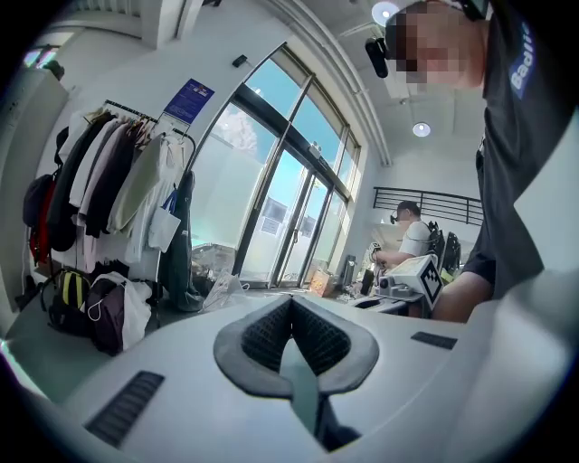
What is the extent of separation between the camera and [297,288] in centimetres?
281.6

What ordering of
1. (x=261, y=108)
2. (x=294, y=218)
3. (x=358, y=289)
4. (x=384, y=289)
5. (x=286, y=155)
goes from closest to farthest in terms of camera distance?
1. (x=384, y=289)
2. (x=261, y=108)
3. (x=286, y=155)
4. (x=294, y=218)
5. (x=358, y=289)

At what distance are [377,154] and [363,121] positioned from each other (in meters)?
1.45

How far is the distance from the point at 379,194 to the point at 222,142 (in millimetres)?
4750

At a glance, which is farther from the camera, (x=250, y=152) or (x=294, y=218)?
(x=294, y=218)

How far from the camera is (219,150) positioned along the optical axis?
1.45 metres

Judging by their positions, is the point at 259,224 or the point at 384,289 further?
the point at 259,224

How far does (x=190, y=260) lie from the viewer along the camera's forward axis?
987mm

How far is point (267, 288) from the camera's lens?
2.27 meters

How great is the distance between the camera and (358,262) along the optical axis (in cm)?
417.1

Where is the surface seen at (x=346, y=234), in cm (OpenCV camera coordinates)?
(149.9, 15.0, 339.6)

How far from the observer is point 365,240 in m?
4.24

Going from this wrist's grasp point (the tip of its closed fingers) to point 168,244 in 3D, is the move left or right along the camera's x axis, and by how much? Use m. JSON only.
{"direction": "left", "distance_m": 0.837}

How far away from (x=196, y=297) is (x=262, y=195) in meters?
1.51

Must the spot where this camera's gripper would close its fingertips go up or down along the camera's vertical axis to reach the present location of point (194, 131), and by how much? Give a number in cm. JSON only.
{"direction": "up", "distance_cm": 94.7}

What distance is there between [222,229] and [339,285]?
11.040 feet

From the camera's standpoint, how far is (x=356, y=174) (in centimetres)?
360.5

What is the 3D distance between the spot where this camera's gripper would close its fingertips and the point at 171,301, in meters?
1.47

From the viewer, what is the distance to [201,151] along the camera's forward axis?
1304 millimetres

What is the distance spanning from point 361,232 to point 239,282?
12.464ft

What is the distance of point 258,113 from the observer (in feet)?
5.16

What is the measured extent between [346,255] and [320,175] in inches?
87.61

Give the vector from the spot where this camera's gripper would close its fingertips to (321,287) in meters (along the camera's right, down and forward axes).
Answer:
(0.693, 1.221, 2.689)

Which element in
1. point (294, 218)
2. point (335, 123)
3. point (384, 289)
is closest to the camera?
point (384, 289)

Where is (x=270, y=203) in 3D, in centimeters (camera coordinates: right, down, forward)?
(-28.5, -38.7, 206.4)

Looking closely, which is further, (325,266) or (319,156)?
(325,266)

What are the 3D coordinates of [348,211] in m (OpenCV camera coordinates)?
(1.616, -0.487, 3.527)
